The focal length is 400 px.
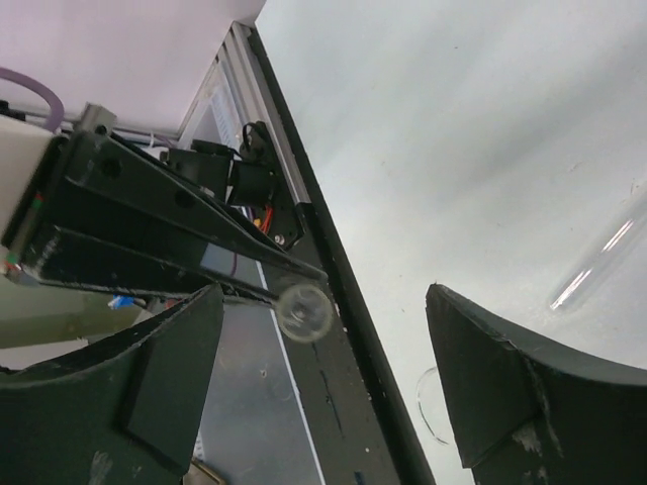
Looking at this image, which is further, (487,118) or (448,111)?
(448,111)

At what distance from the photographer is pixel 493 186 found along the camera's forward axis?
1.058 feet

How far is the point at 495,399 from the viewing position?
0.087 meters

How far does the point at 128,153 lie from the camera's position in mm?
159

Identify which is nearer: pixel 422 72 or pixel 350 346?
pixel 422 72

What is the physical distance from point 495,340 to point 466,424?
1.24 inches

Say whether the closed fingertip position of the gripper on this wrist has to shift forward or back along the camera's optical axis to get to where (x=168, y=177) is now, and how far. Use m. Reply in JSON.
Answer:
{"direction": "forward", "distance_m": 0.022}

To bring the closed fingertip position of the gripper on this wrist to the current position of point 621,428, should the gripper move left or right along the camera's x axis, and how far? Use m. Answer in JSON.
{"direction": "right", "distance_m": 0.042}

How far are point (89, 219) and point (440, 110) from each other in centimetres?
30.6

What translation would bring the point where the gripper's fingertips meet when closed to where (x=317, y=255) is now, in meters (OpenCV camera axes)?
(-0.011, -0.005, 0.334)

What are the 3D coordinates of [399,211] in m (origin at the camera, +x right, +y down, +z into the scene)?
(0.072, -0.033, 0.395)

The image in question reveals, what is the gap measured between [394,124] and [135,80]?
1.757 ft

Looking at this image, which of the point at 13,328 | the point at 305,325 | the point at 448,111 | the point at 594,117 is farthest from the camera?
the point at 13,328

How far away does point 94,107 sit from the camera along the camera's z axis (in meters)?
0.164

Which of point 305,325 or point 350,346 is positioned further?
point 350,346

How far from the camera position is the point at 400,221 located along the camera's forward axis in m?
0.394

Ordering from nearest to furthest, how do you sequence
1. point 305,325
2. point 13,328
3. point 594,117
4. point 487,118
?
point 305,325
point 594,117
point 487,118
point 13,328

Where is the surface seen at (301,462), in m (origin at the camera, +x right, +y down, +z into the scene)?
(-0.034, 0.282, 0.509)

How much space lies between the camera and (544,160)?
29.3 cm

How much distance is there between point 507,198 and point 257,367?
43.2 centimetres

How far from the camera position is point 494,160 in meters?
0.322

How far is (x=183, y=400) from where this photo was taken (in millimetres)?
104

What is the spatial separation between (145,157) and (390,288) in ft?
0.938

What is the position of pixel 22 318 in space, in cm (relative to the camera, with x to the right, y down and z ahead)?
(-161.2, 39.0, 206.3)

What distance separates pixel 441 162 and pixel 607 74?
0.135m

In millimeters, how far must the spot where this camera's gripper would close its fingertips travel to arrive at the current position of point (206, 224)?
68

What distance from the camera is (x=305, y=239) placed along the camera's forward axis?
50.0 cm
